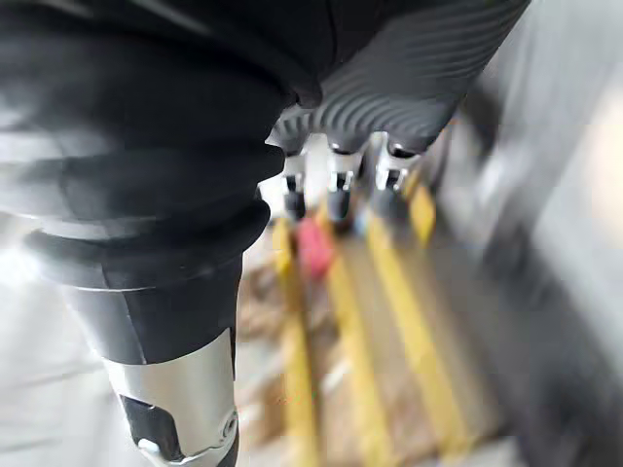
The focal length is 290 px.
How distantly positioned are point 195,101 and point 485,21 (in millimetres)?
85

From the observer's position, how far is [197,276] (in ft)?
0.227

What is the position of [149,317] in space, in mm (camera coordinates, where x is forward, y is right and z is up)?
(71, -38, -17)

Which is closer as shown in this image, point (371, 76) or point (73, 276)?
point (73, 276)

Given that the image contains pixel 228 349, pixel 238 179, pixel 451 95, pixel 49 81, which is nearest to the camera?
pixel 49 81

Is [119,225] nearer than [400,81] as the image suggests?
Yes

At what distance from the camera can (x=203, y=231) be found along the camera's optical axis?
6.6 centimetres

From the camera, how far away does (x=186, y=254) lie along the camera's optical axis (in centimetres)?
6.4

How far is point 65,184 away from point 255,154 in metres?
0.034

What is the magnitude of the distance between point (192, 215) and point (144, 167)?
0.015m

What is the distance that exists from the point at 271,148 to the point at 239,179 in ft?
0.041

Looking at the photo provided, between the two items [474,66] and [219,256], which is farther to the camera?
[474,66]

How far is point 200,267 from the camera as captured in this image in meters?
0.066

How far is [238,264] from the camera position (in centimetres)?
8.1

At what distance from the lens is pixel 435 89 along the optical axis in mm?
137

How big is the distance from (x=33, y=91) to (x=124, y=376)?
0.238ft

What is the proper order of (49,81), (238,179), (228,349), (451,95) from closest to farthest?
(49,81) < (238,179) < (228,349) < (451,95)

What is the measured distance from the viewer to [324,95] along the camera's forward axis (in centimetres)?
14.5

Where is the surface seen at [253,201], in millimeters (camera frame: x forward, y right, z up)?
(78, -14, 12)

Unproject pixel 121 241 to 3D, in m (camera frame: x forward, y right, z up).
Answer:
(0.060, -0.037, 0.001)

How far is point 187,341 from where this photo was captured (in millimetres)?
80

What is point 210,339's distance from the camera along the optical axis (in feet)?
0.278
